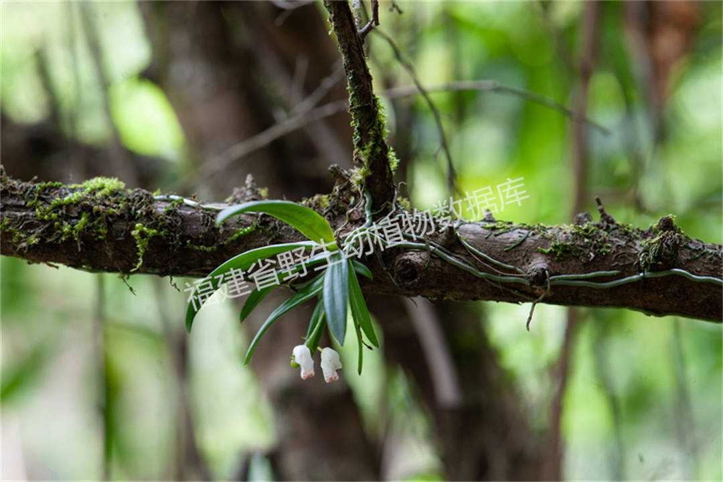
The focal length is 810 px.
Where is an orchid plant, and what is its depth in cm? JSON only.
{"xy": [320, 285], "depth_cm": 31.8}
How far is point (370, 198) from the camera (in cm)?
33.2
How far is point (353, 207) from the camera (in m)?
0.339
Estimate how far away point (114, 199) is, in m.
0.344
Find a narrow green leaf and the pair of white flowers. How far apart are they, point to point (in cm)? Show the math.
Narrow green leaf: at (242, 265), depth ≈ 31.8 cm
Pair of white flowers: at (325, 363), depth ≈ 30.6 cm
Difference across the image ≈ 4.9 cm
Depth difference = 31.8 - 30.6 = 1.2 cm
Straight-line distance = √(difference across the image² + depth difference²) = √(4.9² + 1.2²) = 5.0 cm
